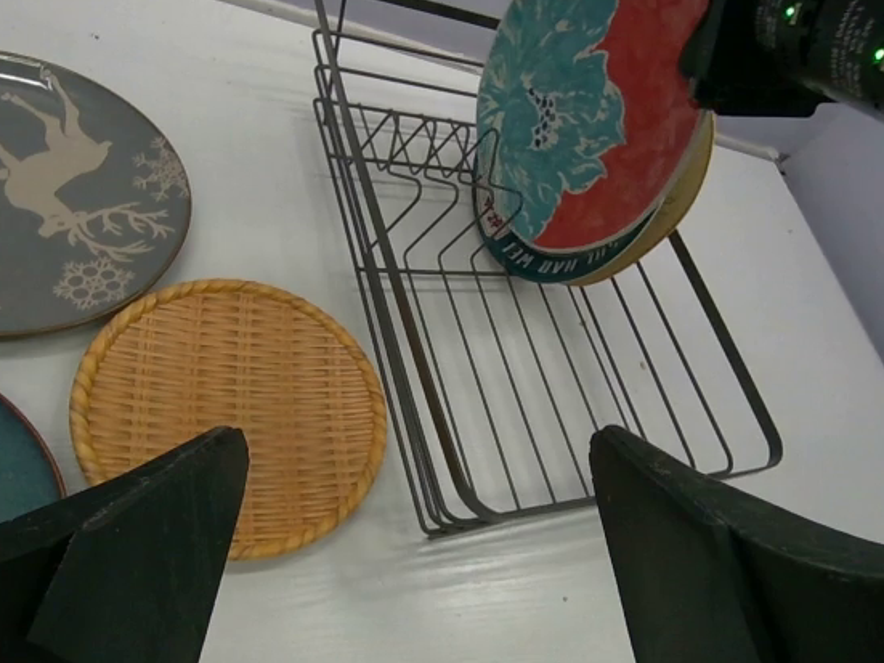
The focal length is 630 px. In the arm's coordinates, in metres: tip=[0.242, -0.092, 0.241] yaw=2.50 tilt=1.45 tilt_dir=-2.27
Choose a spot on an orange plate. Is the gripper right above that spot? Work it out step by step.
Orange plate: pixel (230, 406)
Going straight down, the gripper lands at: (253, 610)
Offset right in the image ~ -0.031 m
Offset up in the image ~ 0.112 m
Image right, in the arm's axes = (cos(yaw), sin(yaw)) = (cos(2.50), sin(2.50)) = (-0.801, 0.598)
Image up, in the arm's axes = (-sin(yaw), cos(yaw)) = (-0.598, -0.801)
Move = offset right * image right + offset up * image up = -0.031 * (-0.801, 0.598) + 0.112 * (-0.598, -0.801) = (-0.042, -0.108) m
Target = tip + move = (0.242, -0.092) + (-0.042, -0.108) = (0.200, -0.200) m
Distance to move = sqrt((-0.042)**2 + (-0.108)**2) = 0.116 m
Lined up (within 0.02 m)? 0.116 >= 0.02, so no
